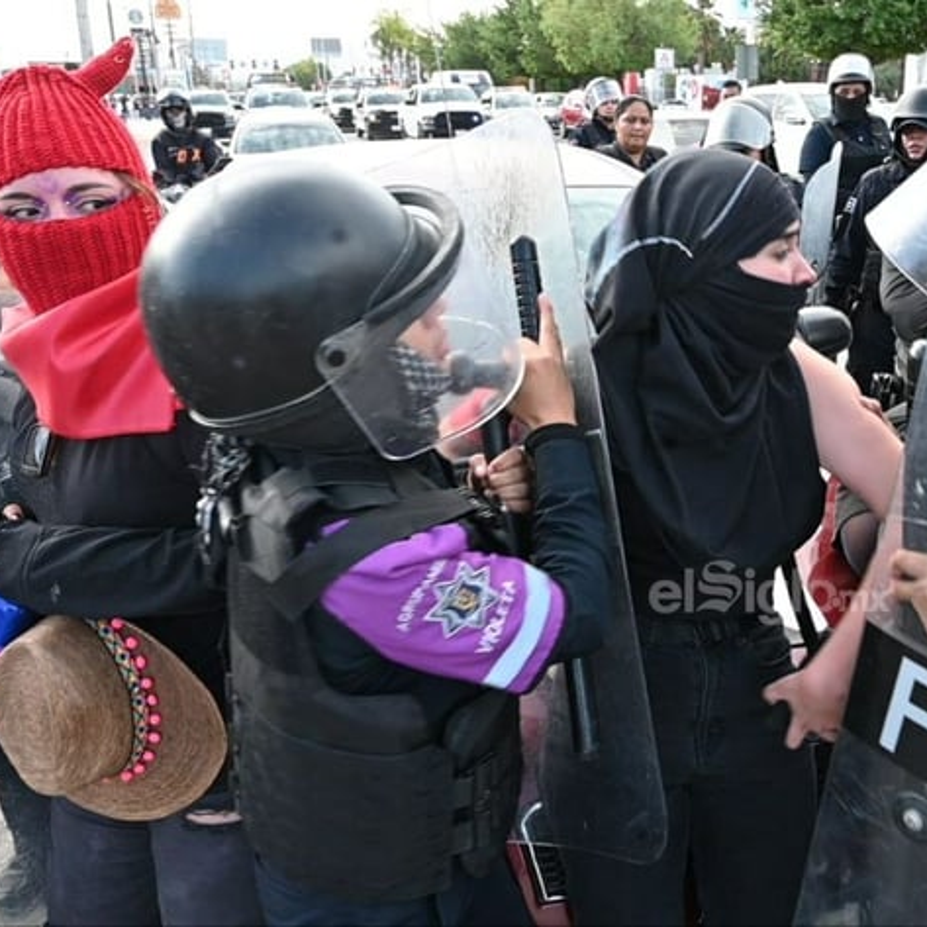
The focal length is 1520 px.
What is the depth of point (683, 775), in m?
1.773
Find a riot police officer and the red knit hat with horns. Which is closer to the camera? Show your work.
Riot police officer: at (371, 536), depth ≈ 146.1 cm
Red knit hat with horns: at (51, 118), depth ≈ 189.7 cm
Depths: 146.1 < 189.7
Answer: riot police officer
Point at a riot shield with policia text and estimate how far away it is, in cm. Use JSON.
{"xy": [622, 714], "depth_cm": 167.6}
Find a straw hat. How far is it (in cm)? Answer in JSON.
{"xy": [104, 718], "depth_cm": 169.0}
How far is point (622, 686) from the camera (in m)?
1.674
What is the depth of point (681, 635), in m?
1.775
